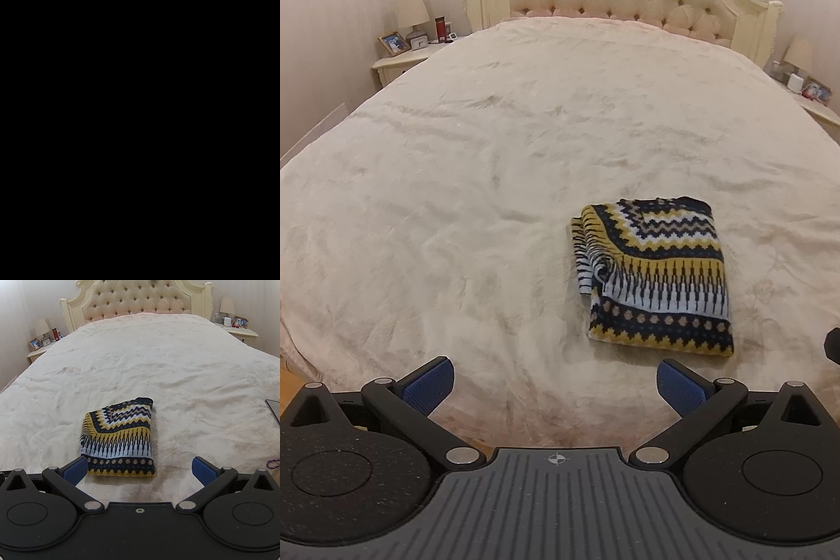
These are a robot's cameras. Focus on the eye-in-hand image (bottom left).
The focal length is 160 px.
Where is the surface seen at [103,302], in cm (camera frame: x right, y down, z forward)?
(-42.0, -137.0, 149.2)

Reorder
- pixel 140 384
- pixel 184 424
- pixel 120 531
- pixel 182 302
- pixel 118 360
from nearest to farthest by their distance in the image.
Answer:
pixel 120 531 < pixel 184 424 < pixel 140 384 < pixel 118 360 < pixel 182 302

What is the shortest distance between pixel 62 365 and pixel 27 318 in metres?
1.421

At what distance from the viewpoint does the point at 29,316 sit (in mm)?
1390

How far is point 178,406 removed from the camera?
0.546 meters

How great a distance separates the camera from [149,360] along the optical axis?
2.633 ft

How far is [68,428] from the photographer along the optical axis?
519mm

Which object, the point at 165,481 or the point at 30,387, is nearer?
the point at 165,481

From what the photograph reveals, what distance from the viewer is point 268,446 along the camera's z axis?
35.4 cm

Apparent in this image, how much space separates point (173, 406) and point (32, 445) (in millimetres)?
526

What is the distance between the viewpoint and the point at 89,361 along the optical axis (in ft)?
2.950

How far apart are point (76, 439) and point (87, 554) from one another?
47.7 centimetres

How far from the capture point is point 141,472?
0.360 meters

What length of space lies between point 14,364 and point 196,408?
1.987 metres

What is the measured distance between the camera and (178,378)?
2.149ft

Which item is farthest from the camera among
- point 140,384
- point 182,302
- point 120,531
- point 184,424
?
point 182,302

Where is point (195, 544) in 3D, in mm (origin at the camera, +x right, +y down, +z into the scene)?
(17, 38, 37)

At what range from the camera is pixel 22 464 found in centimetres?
42.9

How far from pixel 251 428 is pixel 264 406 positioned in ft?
0.469

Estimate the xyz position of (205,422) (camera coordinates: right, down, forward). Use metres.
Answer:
(0.207, 0.007, 0.481)

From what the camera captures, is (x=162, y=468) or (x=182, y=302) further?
(x=182, y=302)

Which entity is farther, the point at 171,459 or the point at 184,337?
the point at 184,337

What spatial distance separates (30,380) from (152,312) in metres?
1.495
